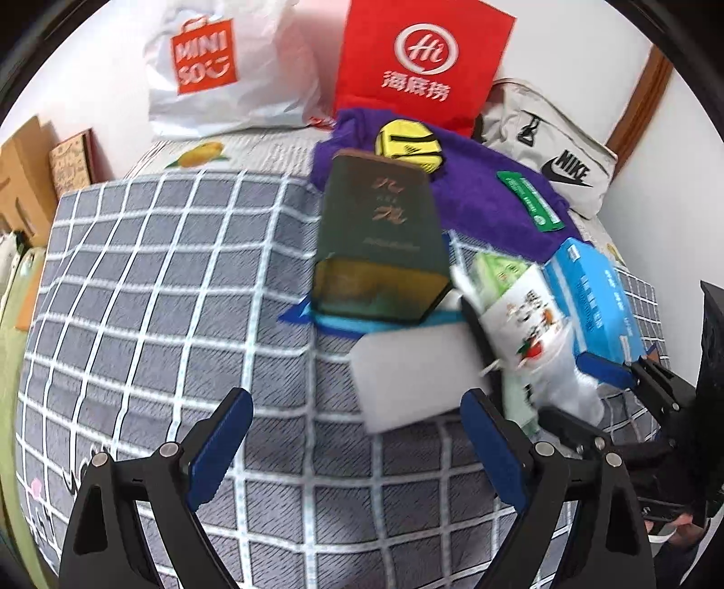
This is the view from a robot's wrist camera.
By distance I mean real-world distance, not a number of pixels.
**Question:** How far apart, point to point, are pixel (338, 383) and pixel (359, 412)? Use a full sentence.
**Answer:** Pixel (338, 383) and pixel (359, 412) sit about 22 mm from each other.

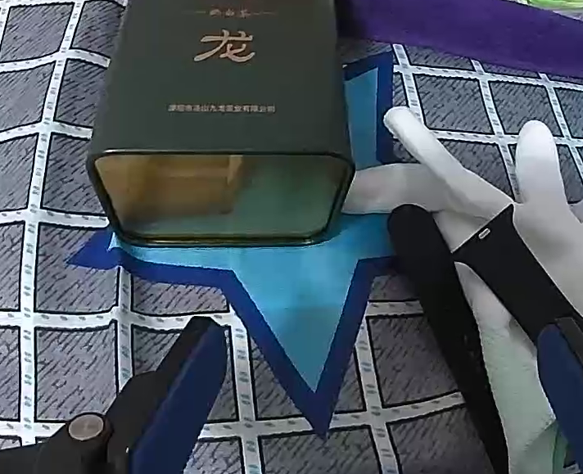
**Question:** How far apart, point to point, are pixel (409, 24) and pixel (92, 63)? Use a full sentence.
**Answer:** Pixel (409, 24) and pixel (92, 63) sit about 155 mm from each other.

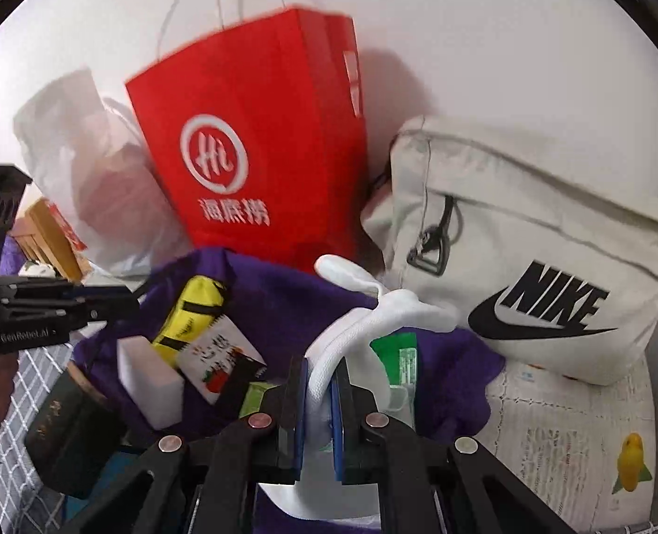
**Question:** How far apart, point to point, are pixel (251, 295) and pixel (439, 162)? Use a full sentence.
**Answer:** Pixel (251, 295) and pixel (439, 162) sit about 230 mm from each other.

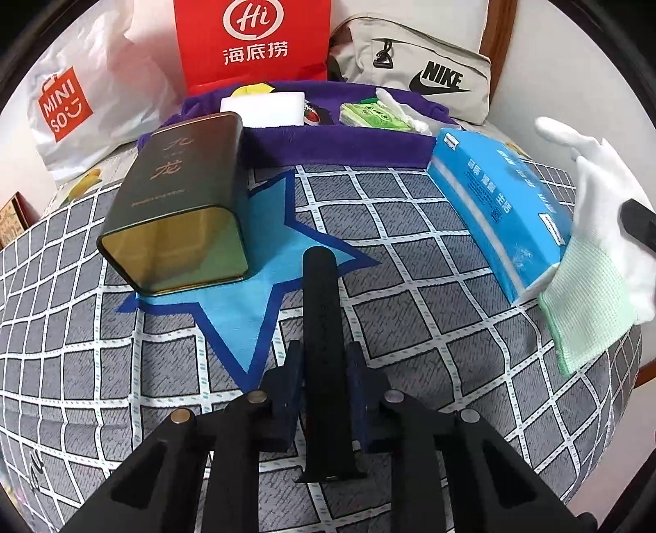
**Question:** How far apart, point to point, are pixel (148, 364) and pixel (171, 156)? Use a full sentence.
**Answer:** Pixel (148, 364) and pixel (171, 156) sit about 121 mm from each other.

